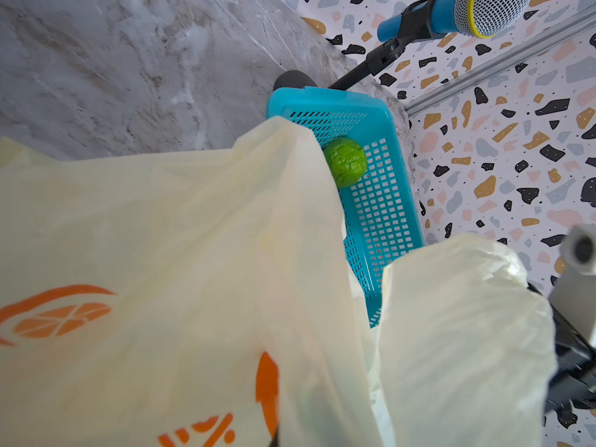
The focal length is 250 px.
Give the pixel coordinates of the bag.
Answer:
[155, 251]

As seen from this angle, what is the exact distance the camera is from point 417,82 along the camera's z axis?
2.232ft

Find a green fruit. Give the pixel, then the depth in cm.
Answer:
(345, 166), 37.8 cm

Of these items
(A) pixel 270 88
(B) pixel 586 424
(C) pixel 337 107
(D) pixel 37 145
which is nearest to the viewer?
(D) pixel 37 145

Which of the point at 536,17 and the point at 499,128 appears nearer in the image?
the point at 536,17

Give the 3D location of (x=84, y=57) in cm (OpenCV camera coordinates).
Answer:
(-17.6, -12.9, 22.9)

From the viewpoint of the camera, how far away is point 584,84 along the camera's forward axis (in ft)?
1.735

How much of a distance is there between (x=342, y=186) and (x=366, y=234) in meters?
0.101

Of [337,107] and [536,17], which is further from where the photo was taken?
[536,17]

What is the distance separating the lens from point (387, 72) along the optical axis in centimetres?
63.4

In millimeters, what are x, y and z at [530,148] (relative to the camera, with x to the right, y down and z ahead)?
(582, -174, 592)

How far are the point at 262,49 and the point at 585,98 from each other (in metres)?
0.714

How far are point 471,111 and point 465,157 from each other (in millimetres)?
115

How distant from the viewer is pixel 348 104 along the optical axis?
0.313 metres

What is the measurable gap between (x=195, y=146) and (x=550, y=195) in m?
0.775

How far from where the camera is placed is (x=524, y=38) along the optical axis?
0.567 meters

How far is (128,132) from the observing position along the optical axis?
9.46 inches

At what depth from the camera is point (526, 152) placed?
0.597m

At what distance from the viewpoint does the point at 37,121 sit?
202 millimetres
